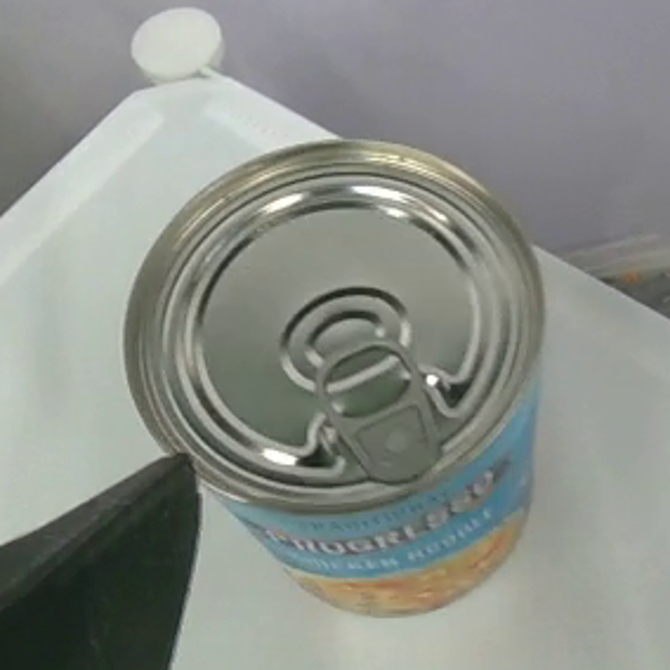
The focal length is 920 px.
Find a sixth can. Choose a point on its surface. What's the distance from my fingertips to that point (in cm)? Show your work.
Where the fingertips would meet: pixel (443, 487), depth ~ 14.9 cm
Sixth can: pixel (343, 369), depth ~ 18.6 cm
Ahead = object depth - fingertip depth = 18.6 - 14.9 = 3.7 cm
Right of the fingertips ~ -2.1 cm
Down from the fingertips ~ -2.0 cm
Distance = sqrt(ahead**2 + right**2 + down**2) = sqrt(3.7**2 + (-2.1)**2 + (-2.0)**2) = 4.7 cm
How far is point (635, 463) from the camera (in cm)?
28.0
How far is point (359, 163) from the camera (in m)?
0.201
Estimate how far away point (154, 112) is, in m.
0.342
